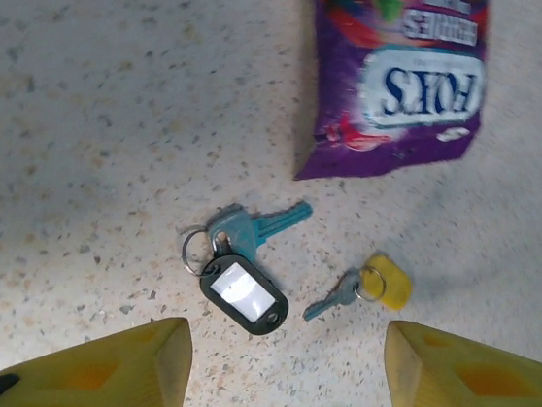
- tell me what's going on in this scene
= a speckled pale surface has a purple fox's bag lying upside down near the top, and two sets of keys below it. one set has a black tag with a white label, and the other has a yellow tag. two yellowish gripper fingers poke in from the bottom corners.
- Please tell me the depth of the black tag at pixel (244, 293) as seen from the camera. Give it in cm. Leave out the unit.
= 15.7
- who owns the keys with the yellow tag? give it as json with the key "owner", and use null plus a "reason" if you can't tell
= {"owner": null, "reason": "can't tell from the photo who the keys belong to"}
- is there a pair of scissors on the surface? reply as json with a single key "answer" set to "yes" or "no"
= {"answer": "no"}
